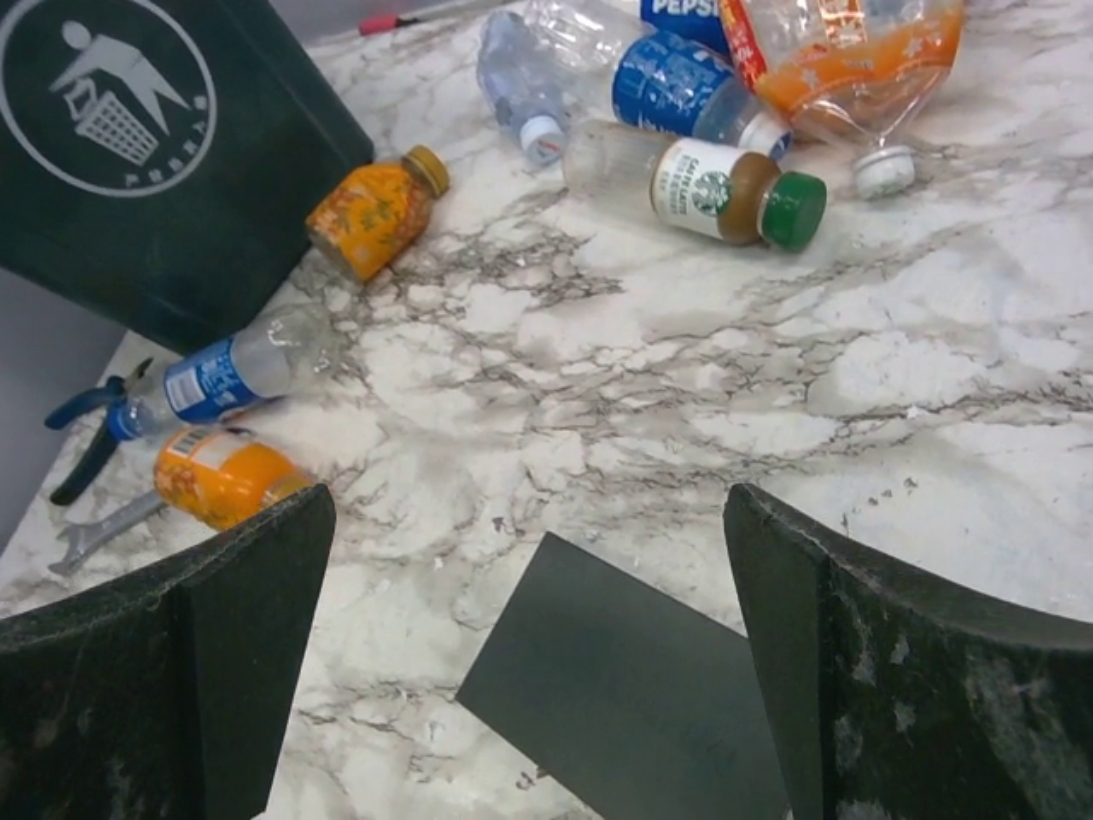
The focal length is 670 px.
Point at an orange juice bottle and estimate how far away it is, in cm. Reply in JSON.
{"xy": [222, 477], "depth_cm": 43.9}
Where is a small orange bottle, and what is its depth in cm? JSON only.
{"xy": [378, 209], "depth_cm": 51.4}
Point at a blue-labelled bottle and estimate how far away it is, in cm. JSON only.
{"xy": [661, 81], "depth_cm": 41.9}
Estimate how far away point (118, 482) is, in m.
0.59
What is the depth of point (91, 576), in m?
0.55
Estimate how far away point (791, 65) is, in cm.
37.8
